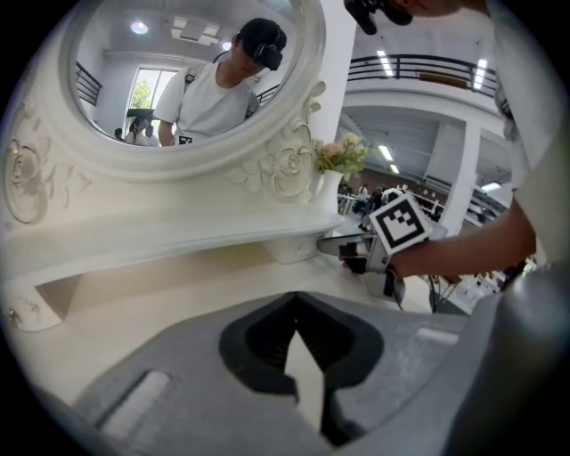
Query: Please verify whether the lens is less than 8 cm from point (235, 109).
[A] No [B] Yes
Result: A
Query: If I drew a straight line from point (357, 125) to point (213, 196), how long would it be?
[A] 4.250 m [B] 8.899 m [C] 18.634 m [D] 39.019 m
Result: A
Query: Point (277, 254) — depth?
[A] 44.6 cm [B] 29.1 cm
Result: B
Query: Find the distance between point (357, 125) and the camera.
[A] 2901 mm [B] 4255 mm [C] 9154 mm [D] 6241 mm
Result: A
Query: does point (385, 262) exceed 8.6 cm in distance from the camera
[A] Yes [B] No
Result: A
